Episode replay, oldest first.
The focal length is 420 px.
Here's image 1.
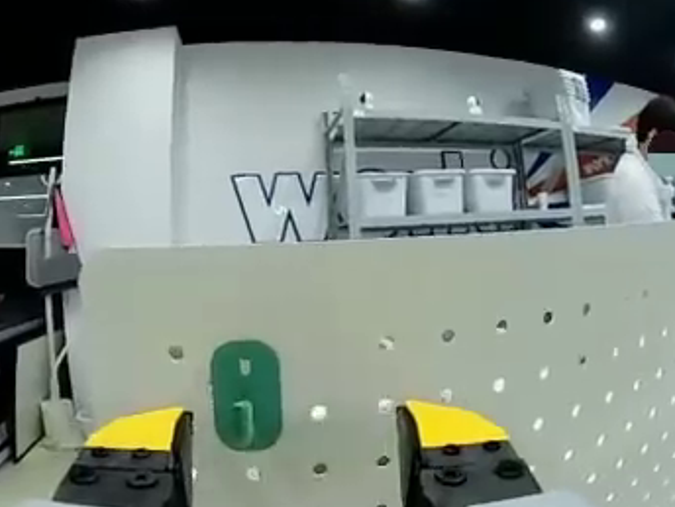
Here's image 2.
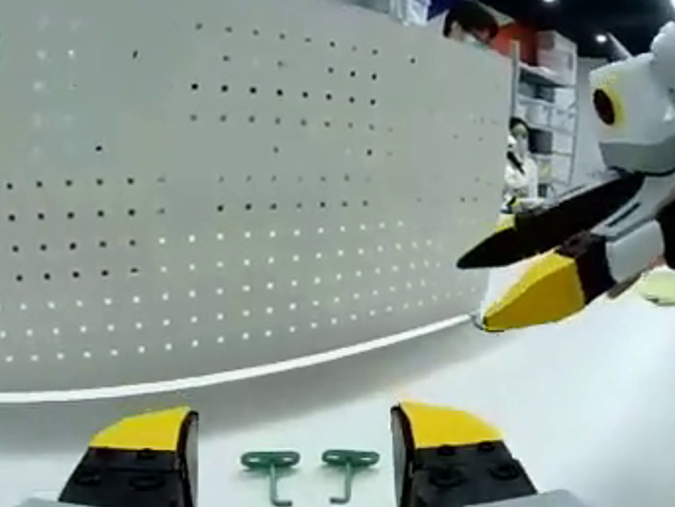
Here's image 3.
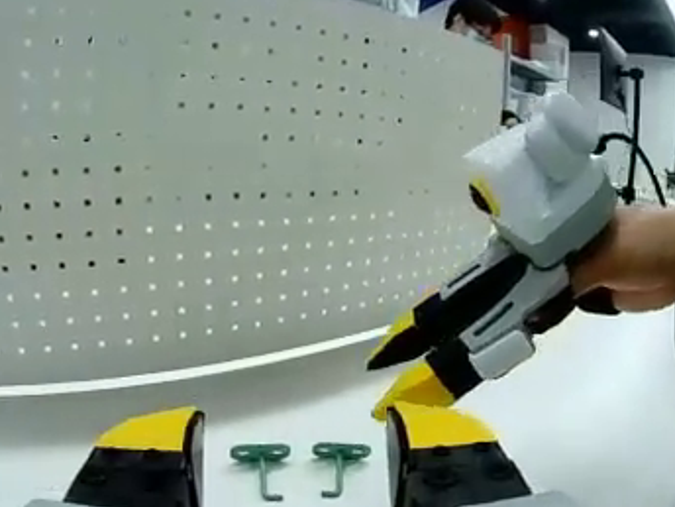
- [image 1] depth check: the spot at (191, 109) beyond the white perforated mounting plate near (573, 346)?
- Yes
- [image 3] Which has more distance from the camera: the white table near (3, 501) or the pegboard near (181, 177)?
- The pegboard
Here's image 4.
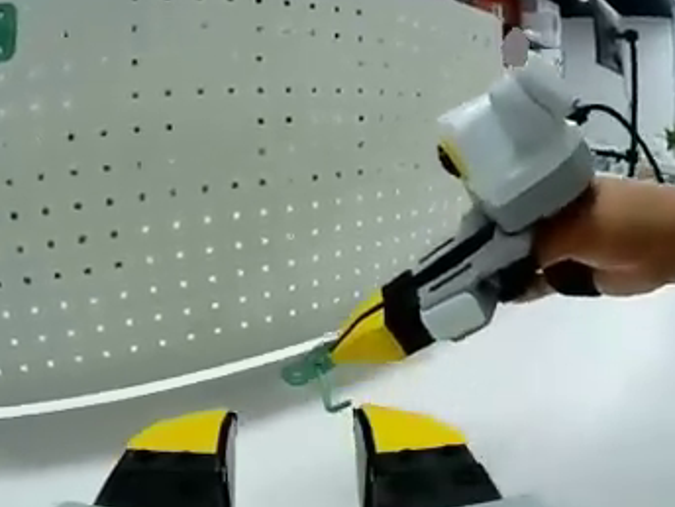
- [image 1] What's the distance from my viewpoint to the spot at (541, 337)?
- 0.17 m
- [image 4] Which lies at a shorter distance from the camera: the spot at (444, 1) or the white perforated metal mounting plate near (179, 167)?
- The white perforated metal mounting plate near (179, 167)
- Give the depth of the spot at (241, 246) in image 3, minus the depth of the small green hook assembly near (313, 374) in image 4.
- 0.12 m
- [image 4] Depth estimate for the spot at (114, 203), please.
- 0.28 m
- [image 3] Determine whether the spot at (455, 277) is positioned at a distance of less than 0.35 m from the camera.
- Yes
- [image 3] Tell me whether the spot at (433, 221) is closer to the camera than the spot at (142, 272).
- No
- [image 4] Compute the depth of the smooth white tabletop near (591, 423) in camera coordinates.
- 0.29 m
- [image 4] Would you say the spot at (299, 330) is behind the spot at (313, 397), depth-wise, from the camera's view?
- Yes
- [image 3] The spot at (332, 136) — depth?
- 0.38 m
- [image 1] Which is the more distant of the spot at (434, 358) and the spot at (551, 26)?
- The spot at (551, 26)
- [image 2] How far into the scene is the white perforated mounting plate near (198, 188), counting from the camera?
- 0.33 m
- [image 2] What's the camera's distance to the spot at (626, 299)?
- 0.66 m
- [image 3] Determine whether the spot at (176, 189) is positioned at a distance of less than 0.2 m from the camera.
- No
